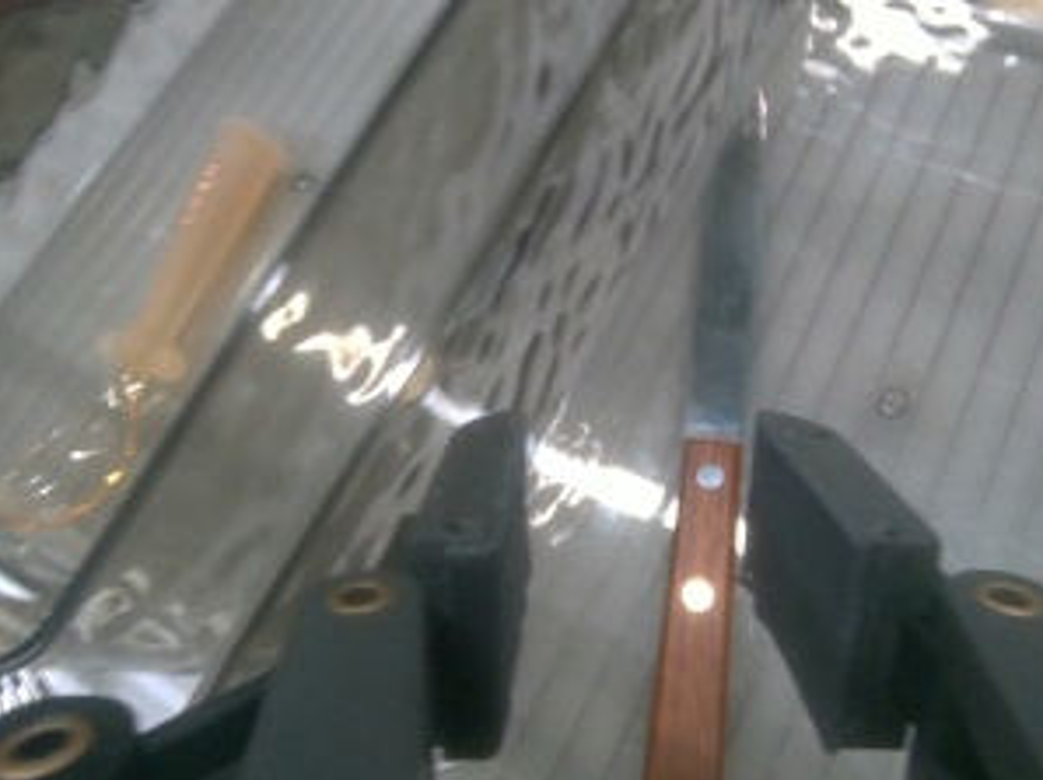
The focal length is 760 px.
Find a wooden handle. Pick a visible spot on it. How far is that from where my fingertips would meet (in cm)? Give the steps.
Where the fingertips would meet: pixel (629, 464), depth ≈ 11.2 cm
Wooden handle: pixel (680, 767), depth ≈ 15.6 cm
Ahead = object depth - fingertip depth = 15.6 - 11.2 = 4.4 cm
Right of the fingertips ≈ 1.4 cm
Down from the fingertips ≈ 6.5 cm
Distance = √(ahead² + right² + down²) = √(4.4² + 1.4² + 6.5²) = 8.0 cm
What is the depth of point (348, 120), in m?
0.244
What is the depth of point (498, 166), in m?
0.187
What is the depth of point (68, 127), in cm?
24.4
